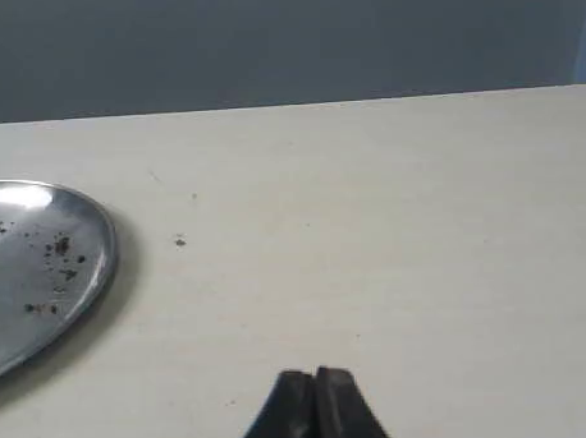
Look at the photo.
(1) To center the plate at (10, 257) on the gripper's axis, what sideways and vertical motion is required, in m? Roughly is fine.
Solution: left: 0.22m / down: 0.09m
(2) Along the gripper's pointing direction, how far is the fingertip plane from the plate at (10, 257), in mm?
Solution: 324mm
